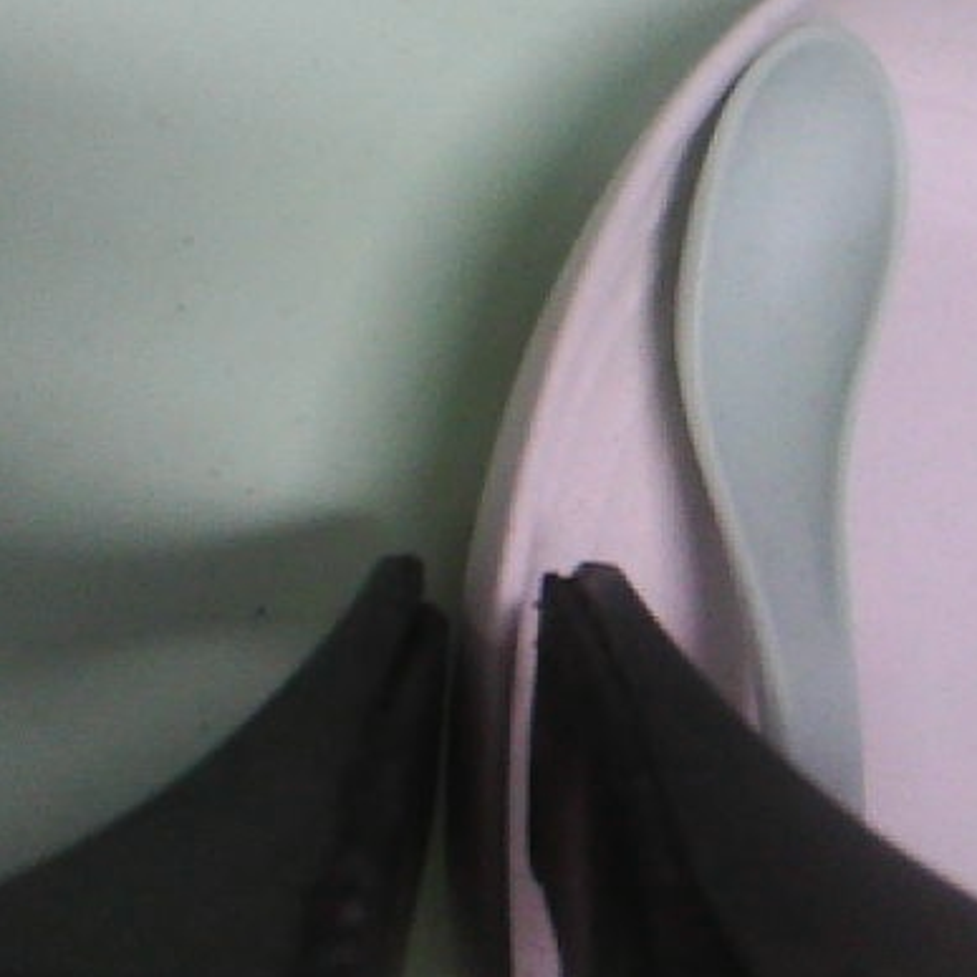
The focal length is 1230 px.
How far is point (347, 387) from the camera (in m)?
0.136
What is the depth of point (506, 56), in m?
0.156
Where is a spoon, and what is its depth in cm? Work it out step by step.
Position in the image: (801, 183)
Edges: (759, 704), (804, 26)
Size in pixels = sqrt((804 - 759)^2 + (704 - 26)^2) = 679 px
Real size ≈ 8.8 cm
Depth = focal length * real size / size in pixels = 1230 * 8.8 / 679 = 15.9 cm
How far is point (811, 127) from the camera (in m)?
0.164
